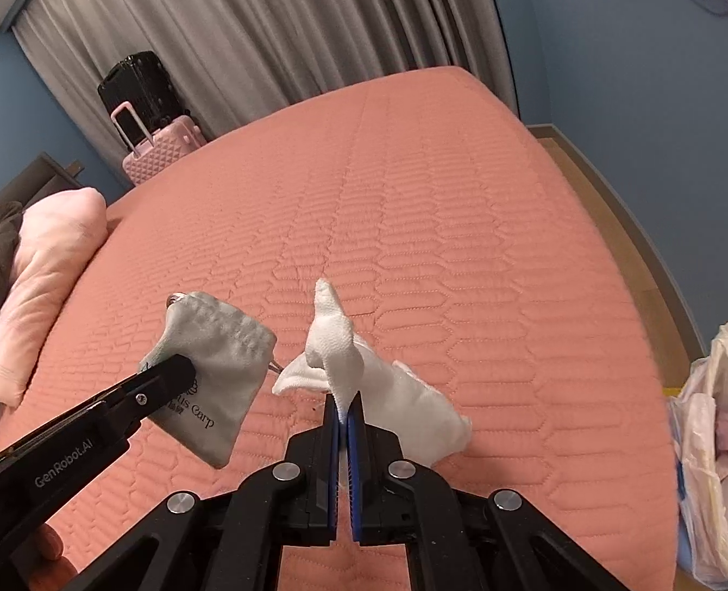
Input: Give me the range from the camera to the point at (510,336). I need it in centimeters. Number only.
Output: 24.5
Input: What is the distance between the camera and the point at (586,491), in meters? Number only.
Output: 0.153
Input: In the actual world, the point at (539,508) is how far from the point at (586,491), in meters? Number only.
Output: 0.035
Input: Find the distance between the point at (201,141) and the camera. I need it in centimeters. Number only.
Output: 148.8
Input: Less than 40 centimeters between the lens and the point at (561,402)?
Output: Yes
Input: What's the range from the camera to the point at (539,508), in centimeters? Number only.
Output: 15.8
